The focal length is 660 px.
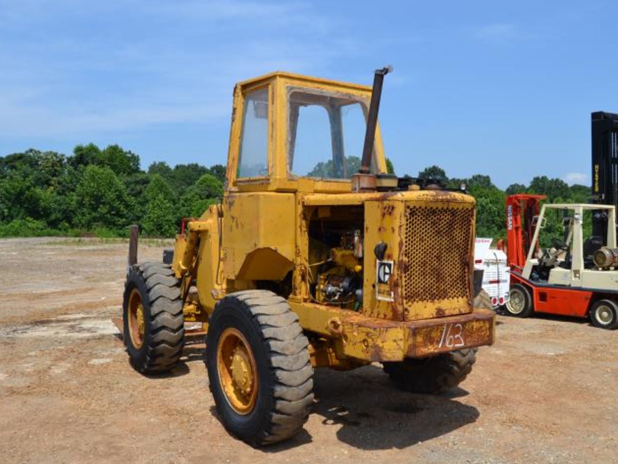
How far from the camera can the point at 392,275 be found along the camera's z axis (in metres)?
4.78

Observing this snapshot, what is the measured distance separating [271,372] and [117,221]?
4192 cm

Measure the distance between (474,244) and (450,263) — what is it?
0.23m

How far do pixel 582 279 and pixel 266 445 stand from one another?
7.97 metres

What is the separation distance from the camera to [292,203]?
5.61m

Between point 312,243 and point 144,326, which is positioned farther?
point 144,326

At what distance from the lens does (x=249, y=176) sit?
6128mm

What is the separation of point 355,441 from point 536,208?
8883mm

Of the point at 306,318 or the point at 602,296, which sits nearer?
the point at 306,318

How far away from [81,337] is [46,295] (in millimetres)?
5610

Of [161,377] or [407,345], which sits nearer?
[407,345]

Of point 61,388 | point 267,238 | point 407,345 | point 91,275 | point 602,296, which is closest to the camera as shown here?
point 407,345

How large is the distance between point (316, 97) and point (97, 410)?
3550mm

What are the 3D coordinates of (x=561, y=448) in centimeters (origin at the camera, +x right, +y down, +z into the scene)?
(201, 173, 518)

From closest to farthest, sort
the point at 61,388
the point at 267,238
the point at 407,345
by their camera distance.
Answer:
1. the point at 407,345
2. the point at 267,238
3. the point at 61,388

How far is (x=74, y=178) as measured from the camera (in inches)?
1989

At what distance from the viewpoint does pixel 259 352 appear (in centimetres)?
496

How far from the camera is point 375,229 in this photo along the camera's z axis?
4892 millimetres

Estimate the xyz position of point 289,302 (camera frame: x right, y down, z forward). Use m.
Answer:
(-0.17, 0.60, 5.65)

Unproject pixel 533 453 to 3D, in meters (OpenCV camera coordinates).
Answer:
(1.75, 1.72, 5.07)

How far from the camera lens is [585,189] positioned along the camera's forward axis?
45434mm

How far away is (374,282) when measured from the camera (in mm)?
4948

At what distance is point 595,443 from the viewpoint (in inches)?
208
